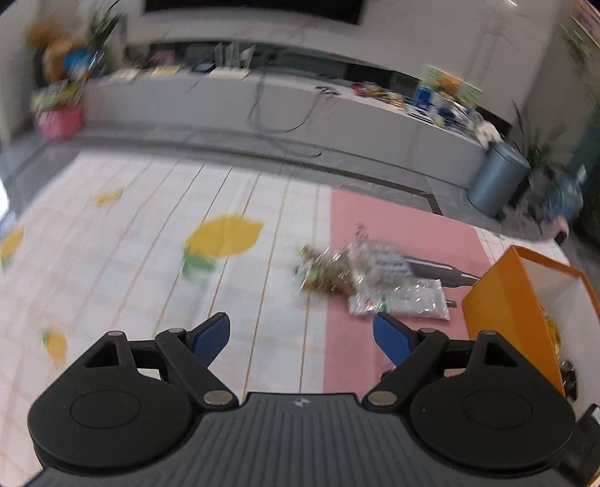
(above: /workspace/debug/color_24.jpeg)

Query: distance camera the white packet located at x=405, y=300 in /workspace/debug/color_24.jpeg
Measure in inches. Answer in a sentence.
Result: The white packet located at x=405, y=300 in /workspace/debug/color_24.jpeg has a depth from the camera of 12.4in.
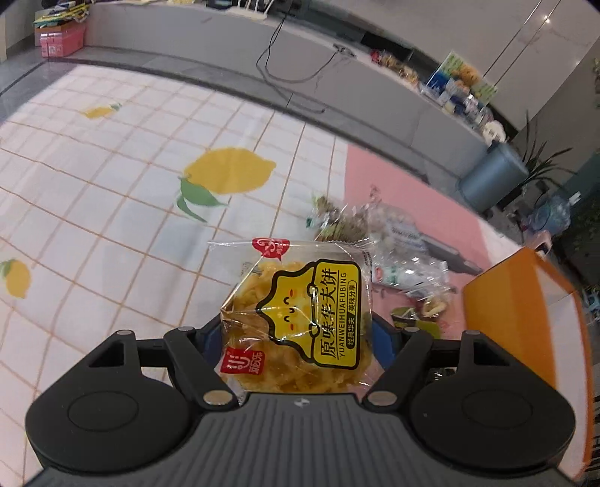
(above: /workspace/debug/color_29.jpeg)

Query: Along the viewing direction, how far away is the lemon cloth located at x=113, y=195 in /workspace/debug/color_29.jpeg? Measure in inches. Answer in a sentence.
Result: The camera is separated from the lemon cloth located at x=113, y=195 in /workspace/debug/color_29.jpeg by 8.9in.
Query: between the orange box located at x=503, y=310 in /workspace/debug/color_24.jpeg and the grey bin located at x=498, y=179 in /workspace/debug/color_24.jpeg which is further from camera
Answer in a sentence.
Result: Comparing the grey bin located at x=498, y=179 in /workspace/debug/color_24.jpeg and the orange box located at x=503, y=310 in /workspace/debug/color_24.jpeg, the more distant object is the grey bin.
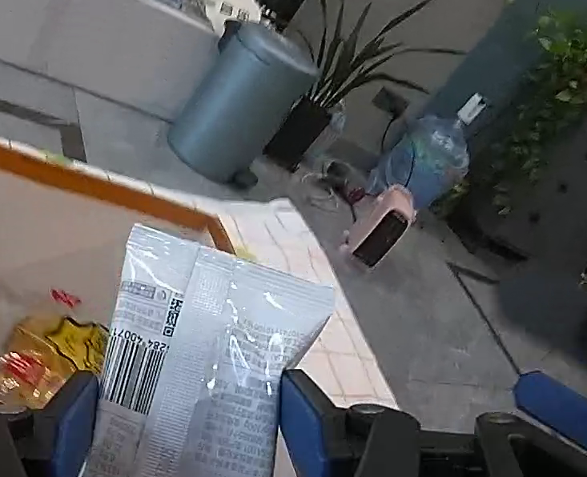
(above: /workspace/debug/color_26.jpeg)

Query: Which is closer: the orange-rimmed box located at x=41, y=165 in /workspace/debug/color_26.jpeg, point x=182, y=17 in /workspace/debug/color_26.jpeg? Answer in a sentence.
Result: Between point x=182, y=17 in /workspace/debug/color_26.jpeg and the orange-rimmed box located at x=41, y=165 in /workspace/debug/color_26.jpeg, the nearer to the camera turns out to be the orange-rimmed box located at x=41, y=165 in /workspace/debug/color_26.jpeg.
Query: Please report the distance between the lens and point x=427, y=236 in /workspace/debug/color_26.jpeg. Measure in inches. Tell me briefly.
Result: Point x=427, y=236 in /workspace/debug/color_26.jpeg appears at a camera distance of 99.3in.
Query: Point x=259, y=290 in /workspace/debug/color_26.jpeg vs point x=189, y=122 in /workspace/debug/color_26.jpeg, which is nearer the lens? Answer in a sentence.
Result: Of point x=259, y=290 in /workspace/debug/color_26.jpeg and point x=189, y=122 in /workspace/debug/color_26.jpeg, the shallower in depth is point x=259, y=290 in /workspace/debug/color_26.jpeg.
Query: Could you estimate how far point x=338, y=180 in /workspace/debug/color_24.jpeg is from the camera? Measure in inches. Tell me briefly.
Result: In camera coordinates, point x=338, y=180 in /workspace/debug/color_24.jpeg has a depth of 50.6in.
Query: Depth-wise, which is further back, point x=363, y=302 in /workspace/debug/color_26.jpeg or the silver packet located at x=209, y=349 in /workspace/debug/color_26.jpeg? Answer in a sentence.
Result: Depth comparison of point x=363, y=302 in /workspace/debug/color_26.jpeg and the silver packet located at x=209, y=349 in /workspace/debug/color_26.jpeg: the farther is point x=363, y=302 in /workspace/debug/color_26.jpeg.
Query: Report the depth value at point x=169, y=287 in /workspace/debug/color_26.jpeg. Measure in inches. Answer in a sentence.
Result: The estimated depth of point x=169, y=287 in /workspace/debug/color_26.jpeg from the camera is 5.9in.
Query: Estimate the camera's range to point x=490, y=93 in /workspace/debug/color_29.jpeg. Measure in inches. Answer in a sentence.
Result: Seen from the camera, point x=490, y=93 in /workspace/debug/color_29.jpeg lies at a depth of 47.9in.
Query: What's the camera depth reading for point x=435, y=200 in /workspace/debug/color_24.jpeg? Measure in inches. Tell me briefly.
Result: The camera is separated from point x=435, y=200 in /workspace/debug/color_24.jpeg by 52.8in.
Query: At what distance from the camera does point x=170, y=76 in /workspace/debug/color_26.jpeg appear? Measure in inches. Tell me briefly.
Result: The distance between the lens and point x=170, y=76 in /workspace/debug/color_26.jpeg is 63.8in.
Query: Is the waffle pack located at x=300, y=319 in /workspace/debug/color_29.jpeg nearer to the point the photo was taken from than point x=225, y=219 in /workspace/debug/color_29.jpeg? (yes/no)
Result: yes
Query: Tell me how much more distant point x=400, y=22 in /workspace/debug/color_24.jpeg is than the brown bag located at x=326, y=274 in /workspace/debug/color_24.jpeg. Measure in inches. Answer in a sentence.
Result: The additional distance from the camera to point x=400, y=22 in /workspace/debug/color_24.jpeg, beyond the brown bag located at x=326, y=274 in /workspace/debug/color_24.jpeg, is 30.4in.
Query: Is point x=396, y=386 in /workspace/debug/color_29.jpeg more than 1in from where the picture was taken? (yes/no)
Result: yes
